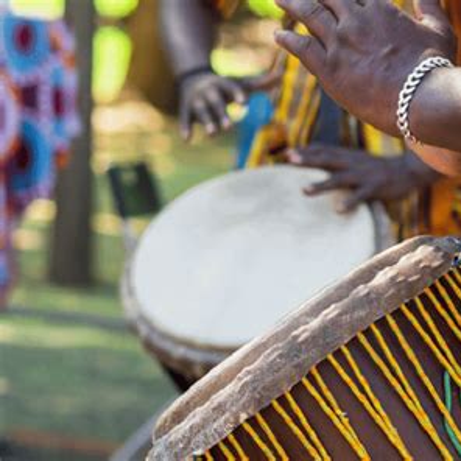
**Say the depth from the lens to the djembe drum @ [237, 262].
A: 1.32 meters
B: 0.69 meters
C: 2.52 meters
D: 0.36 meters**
C: 2.52 meters

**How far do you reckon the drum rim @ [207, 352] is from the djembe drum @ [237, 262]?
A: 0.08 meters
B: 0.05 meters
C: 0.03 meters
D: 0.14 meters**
D: 0.14 meters

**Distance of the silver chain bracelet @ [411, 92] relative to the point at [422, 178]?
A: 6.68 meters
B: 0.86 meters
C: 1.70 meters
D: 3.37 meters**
B: 0.86 meters

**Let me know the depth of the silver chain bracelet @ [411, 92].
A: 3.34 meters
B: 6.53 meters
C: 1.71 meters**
C: 1.71 meters

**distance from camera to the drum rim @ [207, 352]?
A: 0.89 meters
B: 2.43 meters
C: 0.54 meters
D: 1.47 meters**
B: 2.43 meters

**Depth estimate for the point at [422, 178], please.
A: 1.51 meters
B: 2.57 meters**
B: 2.57 meters

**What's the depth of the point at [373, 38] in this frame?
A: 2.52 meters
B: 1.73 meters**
B: 1.73 meters

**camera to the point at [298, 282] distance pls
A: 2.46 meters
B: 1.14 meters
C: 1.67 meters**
A: 2.46 meters

